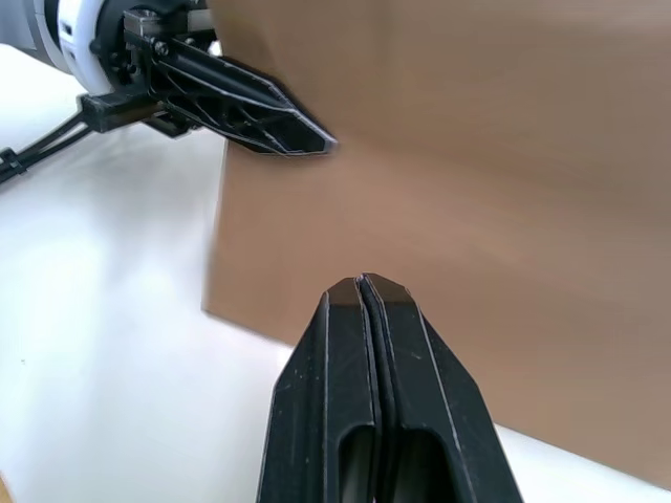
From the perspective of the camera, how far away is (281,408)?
6.1 centimetres

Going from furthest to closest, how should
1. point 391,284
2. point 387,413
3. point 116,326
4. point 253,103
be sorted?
point 116,326 → point 253,103 → point 391,284 → point 387,413

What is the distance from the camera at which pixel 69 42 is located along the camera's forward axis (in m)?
0.169

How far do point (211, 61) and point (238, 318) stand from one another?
4.53 inches

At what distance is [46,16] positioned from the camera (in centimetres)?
17.1

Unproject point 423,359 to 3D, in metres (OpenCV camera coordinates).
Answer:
(0.015, 0.017, 0.065)

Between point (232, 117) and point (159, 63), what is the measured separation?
0.120 ft

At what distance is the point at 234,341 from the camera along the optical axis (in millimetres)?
204

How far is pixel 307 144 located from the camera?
6.08 inches

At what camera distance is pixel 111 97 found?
0.168 metres

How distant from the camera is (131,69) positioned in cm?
17.4

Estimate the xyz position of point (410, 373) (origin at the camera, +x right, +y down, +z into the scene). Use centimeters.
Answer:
(1.2, 1.8, 6.2)

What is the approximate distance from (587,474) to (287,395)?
0.180 meters

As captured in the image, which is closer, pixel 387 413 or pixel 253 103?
pixel 387 413

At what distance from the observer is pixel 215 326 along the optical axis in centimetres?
21.0

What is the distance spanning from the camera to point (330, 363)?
6.3 centimetres

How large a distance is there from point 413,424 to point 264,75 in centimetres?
13.4

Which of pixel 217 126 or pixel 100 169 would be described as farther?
pixel 100 169

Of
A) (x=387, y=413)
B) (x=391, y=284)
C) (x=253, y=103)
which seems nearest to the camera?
(x=387, y=413)

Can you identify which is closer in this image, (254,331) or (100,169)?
(254,331)

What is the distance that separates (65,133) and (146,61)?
0.142 m

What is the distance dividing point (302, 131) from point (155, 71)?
0.066 m

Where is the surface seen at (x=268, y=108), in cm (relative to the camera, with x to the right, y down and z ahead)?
(-2.2, -5.2, 15.0)
